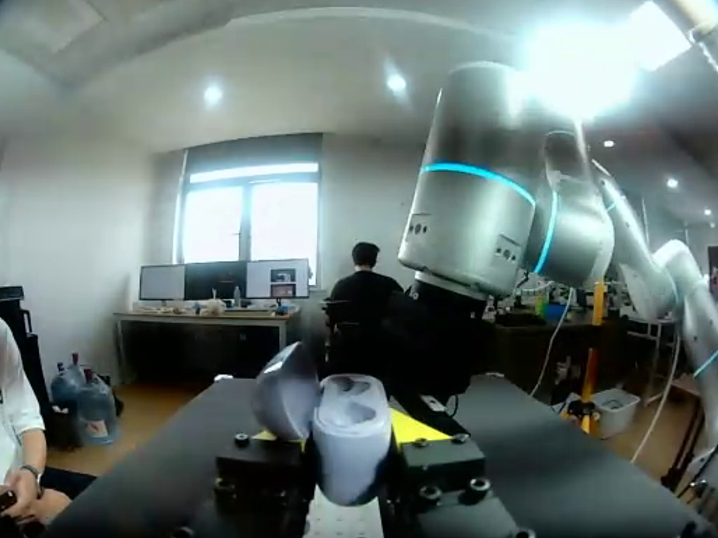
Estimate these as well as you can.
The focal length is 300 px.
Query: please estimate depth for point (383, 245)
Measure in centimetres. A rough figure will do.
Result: roughly 289 cm
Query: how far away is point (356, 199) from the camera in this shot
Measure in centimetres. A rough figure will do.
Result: roughly 290 cm
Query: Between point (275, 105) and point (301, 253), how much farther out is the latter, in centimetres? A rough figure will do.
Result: roughly 60 cm
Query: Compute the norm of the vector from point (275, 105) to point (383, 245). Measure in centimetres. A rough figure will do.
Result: roughly 170 cm
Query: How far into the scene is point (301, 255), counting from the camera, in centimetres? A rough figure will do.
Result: roughly 290 cm
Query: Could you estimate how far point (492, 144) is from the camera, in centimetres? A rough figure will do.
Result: roughly 17 cm
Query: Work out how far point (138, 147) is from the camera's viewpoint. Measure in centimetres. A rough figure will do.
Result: roughly 228 cm
